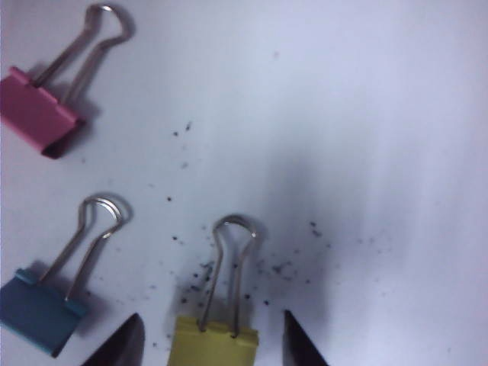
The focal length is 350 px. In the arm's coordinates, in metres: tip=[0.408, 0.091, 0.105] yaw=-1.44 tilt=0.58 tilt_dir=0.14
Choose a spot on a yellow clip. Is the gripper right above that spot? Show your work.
Yellow clip: pixel (215, 338)
Where the gripper would land: (222, 297)
Error right in the picture ~ -0.001 m
Error up in the picture ~ -0.010 m
Picture right, in the arm's axes = (cos(yaw), sin(yaw)) = (cos(-1.44), sin(-1.44)) = (0.130, -0.991)
Picture up, in the arm's axes = (-sin(yaw), cos(yaw)) = (0.991, 0.130)
Move = error right * picture right + error up * picture up = -0.001 * (0.130, -0.991) + (-0.010) * (0.991, 0.130) = (-0.010, 0.000) m
Goal = tip + move = (0.408, 0.091) + (-0.010, 0.000) = (0.398, 0.091) m
Distance to move = sqrt((-0.010)**2 + 0.000**2) = 0.010 m
Lined up (within 0.02 m)? 0.010 < 0.02, so yes
